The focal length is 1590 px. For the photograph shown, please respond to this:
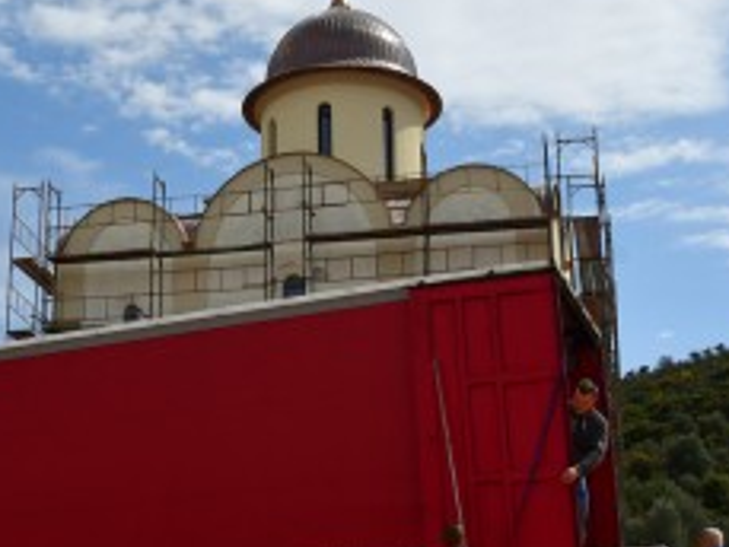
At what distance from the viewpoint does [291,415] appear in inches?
549

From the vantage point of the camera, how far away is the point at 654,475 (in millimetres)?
73952

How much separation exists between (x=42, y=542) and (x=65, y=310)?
18.1 meters

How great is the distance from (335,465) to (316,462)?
18 centimetres

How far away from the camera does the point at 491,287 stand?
44.8ft

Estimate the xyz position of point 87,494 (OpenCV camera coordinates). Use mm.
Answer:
(-2555, 2051, 14478)

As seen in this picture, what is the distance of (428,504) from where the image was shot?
13.3m

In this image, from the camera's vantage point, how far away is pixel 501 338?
13.5 meters

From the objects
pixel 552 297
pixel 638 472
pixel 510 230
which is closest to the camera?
pixel 552 297

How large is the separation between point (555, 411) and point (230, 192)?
19877 millimetres

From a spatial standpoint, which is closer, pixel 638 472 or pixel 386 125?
pixel 386 125

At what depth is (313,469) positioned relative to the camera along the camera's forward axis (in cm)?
1373

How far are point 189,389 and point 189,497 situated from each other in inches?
39.3

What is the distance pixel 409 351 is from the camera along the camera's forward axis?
13.7 meters

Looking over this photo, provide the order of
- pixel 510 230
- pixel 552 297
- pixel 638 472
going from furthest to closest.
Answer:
1. pixel 638 472
2. pixel 510 230
3. pixel 552 297

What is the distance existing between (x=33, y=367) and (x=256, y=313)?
7.94 feet

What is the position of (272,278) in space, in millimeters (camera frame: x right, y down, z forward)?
(-1814, 92, 31275)

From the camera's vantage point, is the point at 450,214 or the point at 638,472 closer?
the point at 450,214

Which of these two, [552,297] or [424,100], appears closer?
[552,297]

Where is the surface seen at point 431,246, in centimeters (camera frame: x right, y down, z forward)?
(128, -52, 3140)

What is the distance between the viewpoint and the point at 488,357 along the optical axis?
44.2 ft

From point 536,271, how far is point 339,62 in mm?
22170

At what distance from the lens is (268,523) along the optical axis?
1377 centimetres
